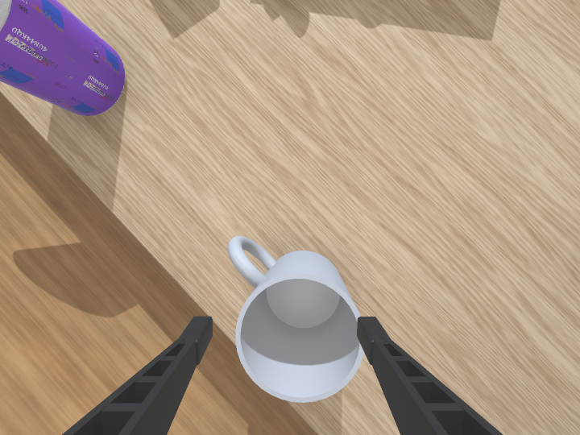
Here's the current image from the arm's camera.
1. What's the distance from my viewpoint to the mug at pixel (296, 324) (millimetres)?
I'd estimate 256 mm.
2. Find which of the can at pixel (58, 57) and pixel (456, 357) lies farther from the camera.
That would be pixel (456, 357).
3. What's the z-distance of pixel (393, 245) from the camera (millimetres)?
253 mm or so.
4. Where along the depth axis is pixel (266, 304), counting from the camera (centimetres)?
The camera is 24.7 cm from pixel (266, 304).
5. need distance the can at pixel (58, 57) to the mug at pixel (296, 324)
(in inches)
Close to 11.1 in.
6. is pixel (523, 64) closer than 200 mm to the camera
no
